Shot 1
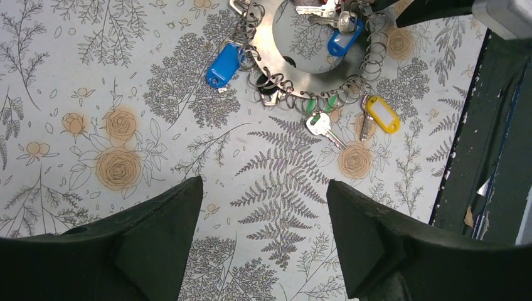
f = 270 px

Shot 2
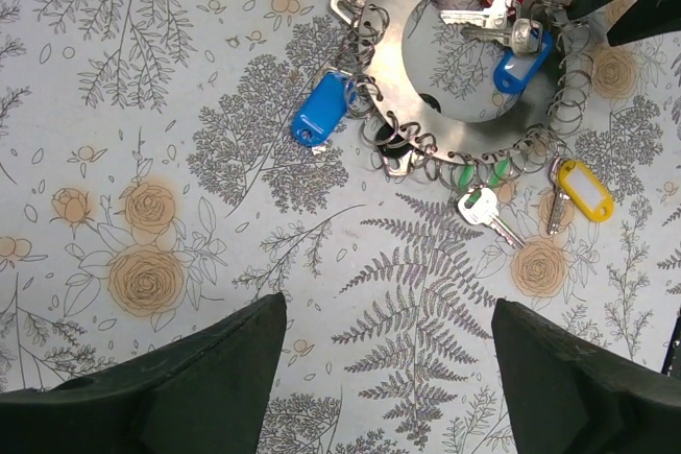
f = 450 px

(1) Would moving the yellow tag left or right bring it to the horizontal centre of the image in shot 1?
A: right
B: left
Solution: B
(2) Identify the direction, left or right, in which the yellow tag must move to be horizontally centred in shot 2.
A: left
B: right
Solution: A
